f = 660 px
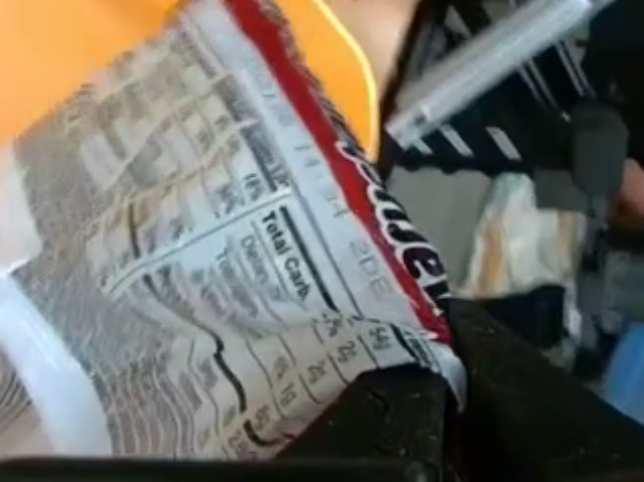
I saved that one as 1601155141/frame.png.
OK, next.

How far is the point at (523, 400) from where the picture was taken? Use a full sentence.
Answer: The point at (523, 400) is at a depth of 7 centimetres.
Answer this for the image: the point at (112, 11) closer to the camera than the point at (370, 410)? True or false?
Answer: False
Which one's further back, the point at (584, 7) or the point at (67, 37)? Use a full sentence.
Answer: Looking at the point at (584, 7) and the point at (67, 37), the one further back is the point at (584, 7).
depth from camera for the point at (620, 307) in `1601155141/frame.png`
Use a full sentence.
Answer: Looking through the camera, the point at (620, 307) in `1601155141/frame.png` is about 31 centimetres away.
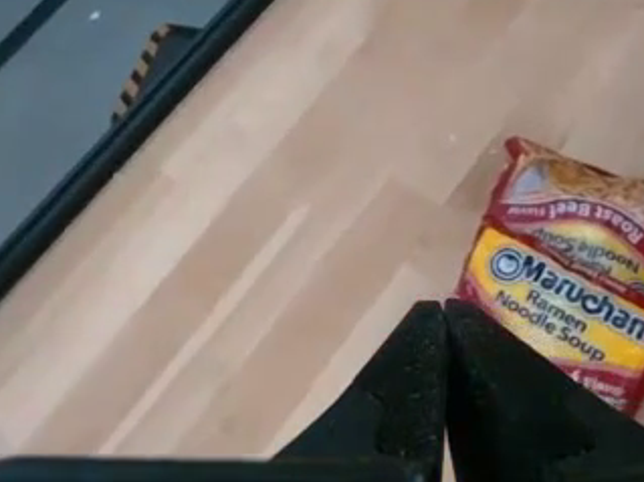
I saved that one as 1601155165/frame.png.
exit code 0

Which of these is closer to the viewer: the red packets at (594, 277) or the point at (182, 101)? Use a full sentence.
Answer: Between the red packets at (594, 277) and the point at (182, 101), the lens is nearest to the red packets at (594, 277).
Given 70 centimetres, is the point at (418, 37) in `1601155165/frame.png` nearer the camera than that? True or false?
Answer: True
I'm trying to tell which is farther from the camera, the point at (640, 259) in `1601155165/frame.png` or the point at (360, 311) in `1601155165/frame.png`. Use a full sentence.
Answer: Between the point at (360, 311) in `1601155165/frame.png` and the point at (640, 259) in `1601155165/frame.png`, the one that lies farther from the camera is the point at (360, 311) in `1601155165/frame.png`.
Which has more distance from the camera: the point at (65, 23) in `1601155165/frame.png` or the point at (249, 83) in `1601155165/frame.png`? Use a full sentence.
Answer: Of the point at (249, 83) in `1601155165/frame.png` and the point at (65, 23) in `1601155165/frame.png`, the one sitting further away is the point at (65, 23) in `1601155165/frame.png`.
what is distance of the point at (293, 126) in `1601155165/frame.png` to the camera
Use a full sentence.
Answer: The point at (293, 126) in `1601155165/frame.png` is at a depth of 54 centimetres.
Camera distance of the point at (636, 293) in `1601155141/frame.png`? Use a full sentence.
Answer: The point at (636, 293) in `1601155141/frame.png` lies at roughly 31 centimetres from the camera.
